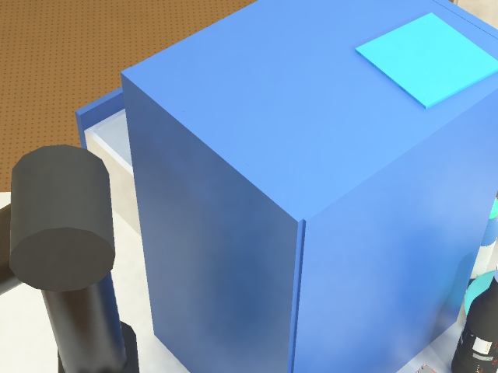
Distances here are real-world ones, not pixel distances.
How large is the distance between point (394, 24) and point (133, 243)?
596 mm

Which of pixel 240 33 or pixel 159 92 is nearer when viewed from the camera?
pixel 159 92

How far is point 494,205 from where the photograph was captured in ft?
4.106

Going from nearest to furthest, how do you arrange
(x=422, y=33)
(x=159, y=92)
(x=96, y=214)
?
(x=96, y=214) → (x=159, y=92) → (x=422, y=33)

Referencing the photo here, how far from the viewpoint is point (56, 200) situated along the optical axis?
2.747 feet

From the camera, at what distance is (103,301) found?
95.3 centimetres

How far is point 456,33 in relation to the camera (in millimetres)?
966

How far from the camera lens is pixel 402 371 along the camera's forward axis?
125.1 centimetres

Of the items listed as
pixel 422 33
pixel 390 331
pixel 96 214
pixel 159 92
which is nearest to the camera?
pixel 96 214

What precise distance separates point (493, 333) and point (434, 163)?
0.324 m

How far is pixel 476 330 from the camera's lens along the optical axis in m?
1.148

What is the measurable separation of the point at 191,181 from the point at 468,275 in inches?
18.63

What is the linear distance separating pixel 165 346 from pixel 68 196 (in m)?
0.486

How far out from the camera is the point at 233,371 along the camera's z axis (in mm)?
1113

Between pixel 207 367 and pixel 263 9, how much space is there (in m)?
0.472

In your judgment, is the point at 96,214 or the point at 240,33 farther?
the point at 240,33

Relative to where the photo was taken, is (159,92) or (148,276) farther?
(148,276)

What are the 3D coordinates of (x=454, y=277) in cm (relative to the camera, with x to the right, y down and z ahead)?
(26.8, 11.9, 118.2)

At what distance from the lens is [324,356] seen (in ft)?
3.353

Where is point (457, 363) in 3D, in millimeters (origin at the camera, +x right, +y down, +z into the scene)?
(282, 239, 1224)

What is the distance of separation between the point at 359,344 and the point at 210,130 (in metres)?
0.363

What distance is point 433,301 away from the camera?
46.47 inches

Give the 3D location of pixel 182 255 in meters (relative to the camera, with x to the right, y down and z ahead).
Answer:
(-0.077, 0.080, 1.048)
